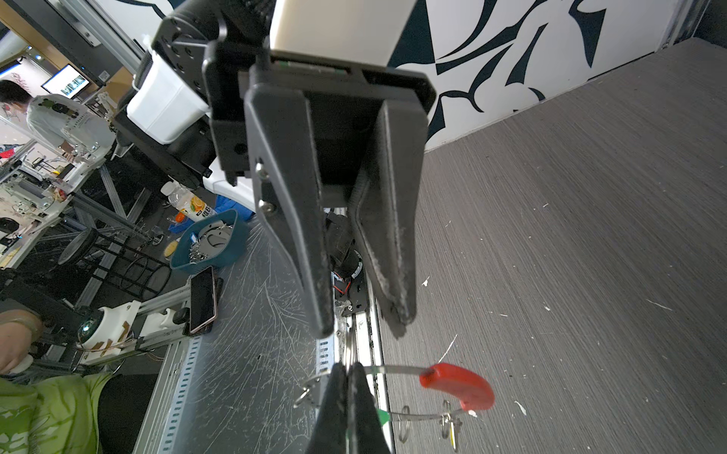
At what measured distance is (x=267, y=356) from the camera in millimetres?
532

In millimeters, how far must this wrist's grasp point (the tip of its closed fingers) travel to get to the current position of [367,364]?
386

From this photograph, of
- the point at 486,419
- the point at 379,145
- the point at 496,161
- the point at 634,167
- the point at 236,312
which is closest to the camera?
the point at 379,145

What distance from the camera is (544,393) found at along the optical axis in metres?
0.33

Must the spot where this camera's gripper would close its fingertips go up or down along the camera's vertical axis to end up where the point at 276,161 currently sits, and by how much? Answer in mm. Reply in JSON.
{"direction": "up", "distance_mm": 72}

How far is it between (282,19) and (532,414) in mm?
452

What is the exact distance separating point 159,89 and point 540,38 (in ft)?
2.33

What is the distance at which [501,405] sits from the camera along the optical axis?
1.112 ft

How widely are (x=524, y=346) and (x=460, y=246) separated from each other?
0.18 metres

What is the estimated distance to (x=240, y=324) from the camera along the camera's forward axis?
609 mm

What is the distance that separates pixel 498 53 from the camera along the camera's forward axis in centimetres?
55.7

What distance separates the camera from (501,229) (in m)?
0.46

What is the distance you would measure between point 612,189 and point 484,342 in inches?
12.59

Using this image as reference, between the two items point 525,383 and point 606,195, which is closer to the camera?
point 525,383

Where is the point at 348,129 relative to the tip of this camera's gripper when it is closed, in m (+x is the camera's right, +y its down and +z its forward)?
(0.002, -0.091, 0.016)

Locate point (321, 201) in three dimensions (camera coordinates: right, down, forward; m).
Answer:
(-0.008, -0.009, 0.086)

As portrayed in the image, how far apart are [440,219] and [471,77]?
333 mm

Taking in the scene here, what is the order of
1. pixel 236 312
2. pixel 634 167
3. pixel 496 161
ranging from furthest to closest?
pixel 236 312
pixel 496 161
pixel 634 167

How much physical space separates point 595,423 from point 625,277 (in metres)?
0.19

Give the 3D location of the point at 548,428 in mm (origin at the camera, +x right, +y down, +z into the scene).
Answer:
(247, 227, 309)

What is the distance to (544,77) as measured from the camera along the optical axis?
599 mm

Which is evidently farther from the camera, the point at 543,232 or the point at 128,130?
the point at 543,232

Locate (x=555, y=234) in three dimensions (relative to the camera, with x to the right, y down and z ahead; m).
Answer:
(0.345, 0.007, 0.418)

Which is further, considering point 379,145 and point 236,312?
point 236,312

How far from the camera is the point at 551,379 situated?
0.33 m

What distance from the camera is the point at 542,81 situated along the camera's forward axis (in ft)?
1.98

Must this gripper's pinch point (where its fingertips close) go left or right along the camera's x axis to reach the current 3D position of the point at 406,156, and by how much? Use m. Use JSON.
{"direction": "right", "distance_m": 0.024}
